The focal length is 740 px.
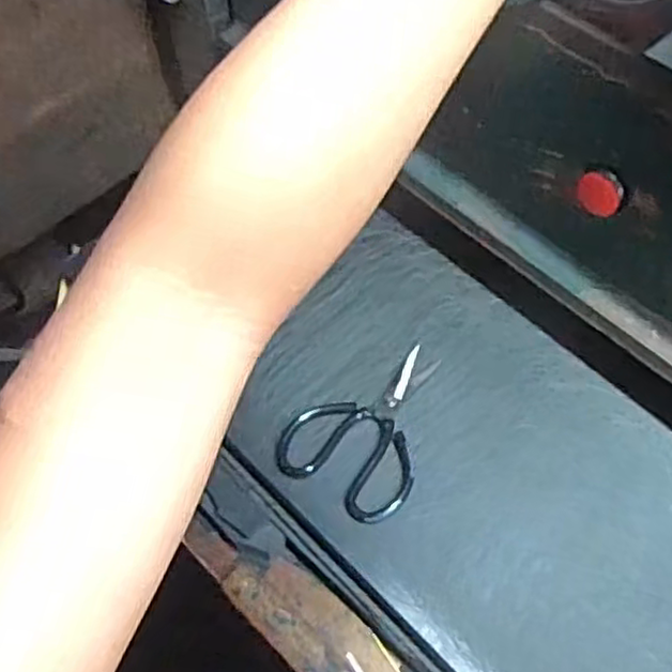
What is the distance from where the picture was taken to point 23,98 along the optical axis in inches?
40.07

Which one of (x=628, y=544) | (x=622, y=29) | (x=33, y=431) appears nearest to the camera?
(x=33, y=431)

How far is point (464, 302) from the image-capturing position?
0.791m

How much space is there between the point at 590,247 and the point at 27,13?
0.727 meters

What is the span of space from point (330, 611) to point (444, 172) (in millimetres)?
435

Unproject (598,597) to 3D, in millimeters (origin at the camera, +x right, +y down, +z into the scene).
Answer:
(228, 228, 600)

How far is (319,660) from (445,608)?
0.120m

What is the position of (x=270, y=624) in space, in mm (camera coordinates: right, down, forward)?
(-57, 263, 647)

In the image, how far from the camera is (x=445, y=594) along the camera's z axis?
0.620m

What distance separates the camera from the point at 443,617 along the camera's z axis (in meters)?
0.610

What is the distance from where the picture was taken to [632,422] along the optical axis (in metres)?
0.692

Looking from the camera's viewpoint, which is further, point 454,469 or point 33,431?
point 454,469

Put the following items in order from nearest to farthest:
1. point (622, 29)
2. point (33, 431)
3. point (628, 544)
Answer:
point (33, 431), point (622, 29), point (628, 544)

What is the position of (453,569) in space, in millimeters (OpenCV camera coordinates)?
(106, 210, 631)

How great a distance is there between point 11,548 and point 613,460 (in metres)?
0.574

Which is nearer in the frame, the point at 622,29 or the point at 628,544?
the point at 622,29

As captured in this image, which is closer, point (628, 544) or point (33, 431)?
point (33, 431)

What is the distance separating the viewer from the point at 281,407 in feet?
2.377

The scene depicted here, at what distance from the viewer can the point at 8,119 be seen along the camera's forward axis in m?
1.016

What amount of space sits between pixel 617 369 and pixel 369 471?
0.882ft

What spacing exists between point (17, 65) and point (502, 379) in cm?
71.1

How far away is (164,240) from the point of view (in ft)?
0.914

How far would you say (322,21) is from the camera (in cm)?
28.1
